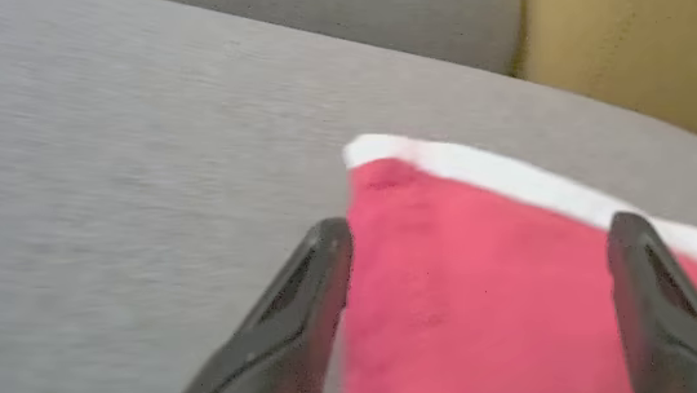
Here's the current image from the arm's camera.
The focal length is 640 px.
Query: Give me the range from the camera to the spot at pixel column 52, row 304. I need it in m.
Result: The spot at pixel column 52, row 304 sits about 0.169 m away.
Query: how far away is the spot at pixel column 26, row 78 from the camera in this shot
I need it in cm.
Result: Somewhere near 22.9 cm.
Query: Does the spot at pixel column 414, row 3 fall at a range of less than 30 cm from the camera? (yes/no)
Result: no
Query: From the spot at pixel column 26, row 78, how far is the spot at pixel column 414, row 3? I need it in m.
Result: Estimated: 0.274 m.
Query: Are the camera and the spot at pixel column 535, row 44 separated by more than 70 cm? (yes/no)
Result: no
